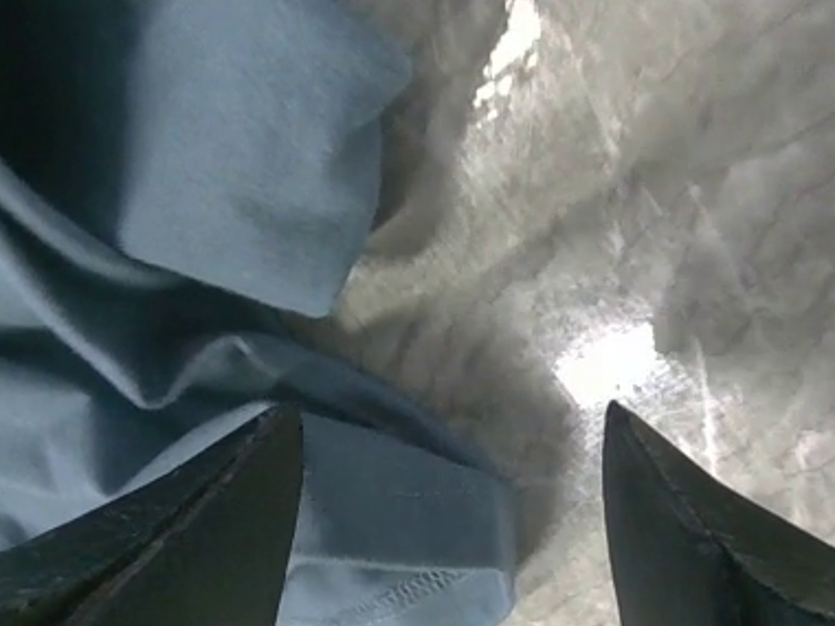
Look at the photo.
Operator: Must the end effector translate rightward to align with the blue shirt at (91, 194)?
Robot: no
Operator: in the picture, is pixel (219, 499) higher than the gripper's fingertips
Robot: no
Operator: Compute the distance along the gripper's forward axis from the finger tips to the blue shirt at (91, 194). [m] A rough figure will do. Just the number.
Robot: 0.04
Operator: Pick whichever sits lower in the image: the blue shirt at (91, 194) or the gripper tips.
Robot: the gripper tips
